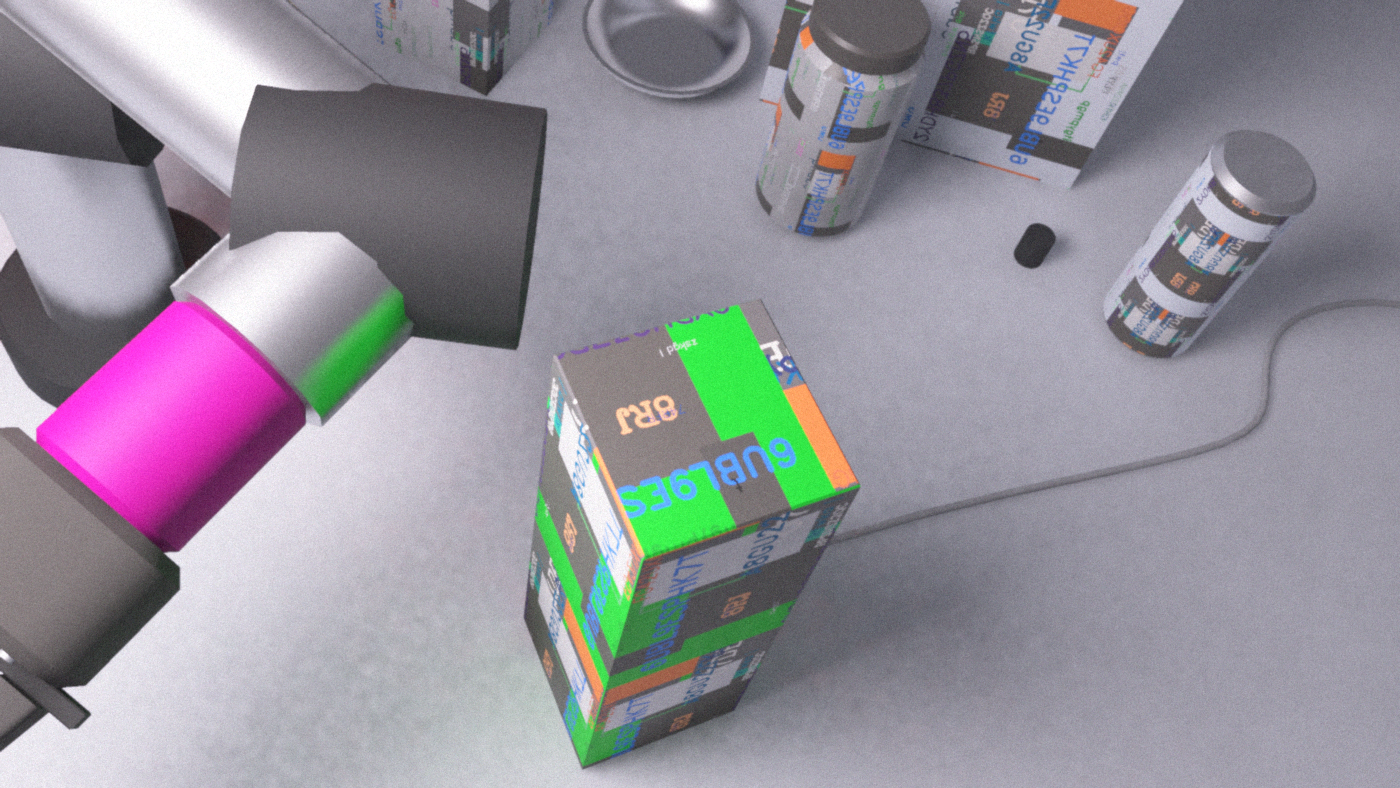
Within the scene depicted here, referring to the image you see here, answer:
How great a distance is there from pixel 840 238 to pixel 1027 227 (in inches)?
4.14

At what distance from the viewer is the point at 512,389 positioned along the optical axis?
2.151 ft

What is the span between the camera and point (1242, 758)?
614mm

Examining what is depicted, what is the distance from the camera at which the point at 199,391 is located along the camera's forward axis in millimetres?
386

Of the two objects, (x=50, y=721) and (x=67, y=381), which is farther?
(x=67, y=381)

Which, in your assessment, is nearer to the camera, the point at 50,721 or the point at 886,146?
the point at 50,721

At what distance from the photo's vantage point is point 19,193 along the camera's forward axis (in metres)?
0.508

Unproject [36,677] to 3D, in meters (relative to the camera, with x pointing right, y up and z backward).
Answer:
(-0.191, -0.081, -0.378)

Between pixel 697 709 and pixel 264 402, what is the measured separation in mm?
244

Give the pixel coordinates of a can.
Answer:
(1209, 242)

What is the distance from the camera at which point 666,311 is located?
0.695 m

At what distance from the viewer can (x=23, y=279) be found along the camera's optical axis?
605 mm

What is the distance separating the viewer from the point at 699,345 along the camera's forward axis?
419 millimetres

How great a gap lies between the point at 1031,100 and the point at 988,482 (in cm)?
22.3

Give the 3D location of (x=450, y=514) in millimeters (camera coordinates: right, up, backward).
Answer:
(-117, -56, -615)

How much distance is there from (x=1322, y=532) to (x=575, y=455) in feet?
1.497

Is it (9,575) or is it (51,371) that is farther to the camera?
(51,371)

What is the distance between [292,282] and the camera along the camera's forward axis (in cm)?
39.6

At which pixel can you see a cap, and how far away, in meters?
[1034, 245], 0.734 meters
